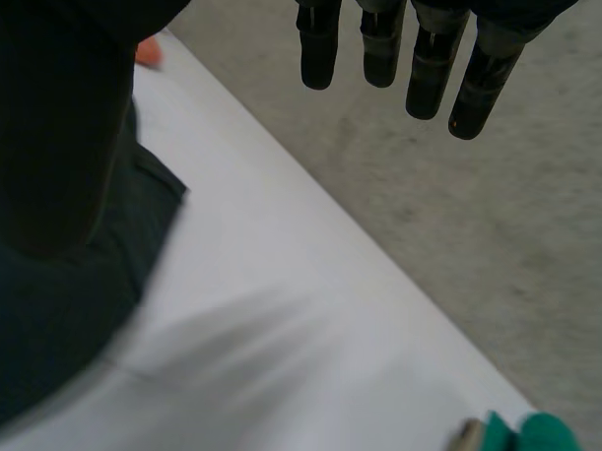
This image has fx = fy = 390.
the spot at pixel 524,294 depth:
56.9 centimeters
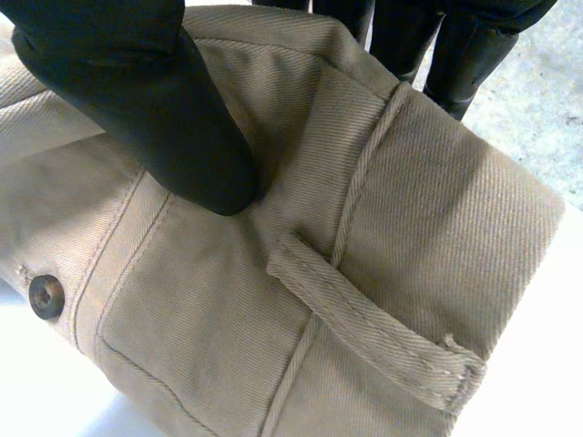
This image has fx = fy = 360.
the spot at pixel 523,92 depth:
57.2 centimeters
